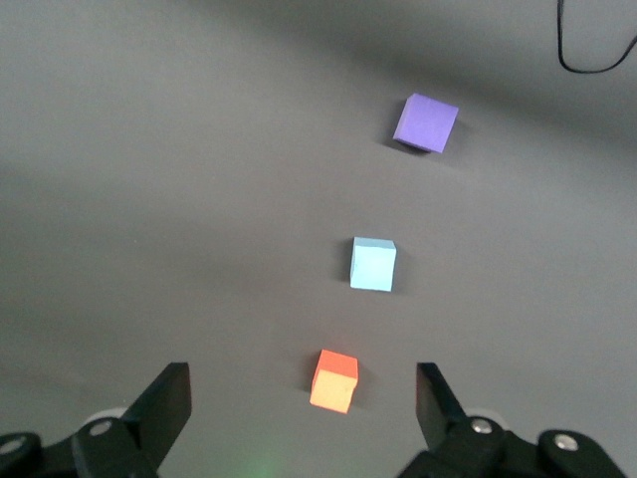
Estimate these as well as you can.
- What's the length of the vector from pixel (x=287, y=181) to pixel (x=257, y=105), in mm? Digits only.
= 120
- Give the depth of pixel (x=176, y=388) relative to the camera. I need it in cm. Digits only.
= 14.1
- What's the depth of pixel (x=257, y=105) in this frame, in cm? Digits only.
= 56.6
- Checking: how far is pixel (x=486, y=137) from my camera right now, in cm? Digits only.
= 55.7
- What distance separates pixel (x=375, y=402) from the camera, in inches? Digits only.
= 25.9
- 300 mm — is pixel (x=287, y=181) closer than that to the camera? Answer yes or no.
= no
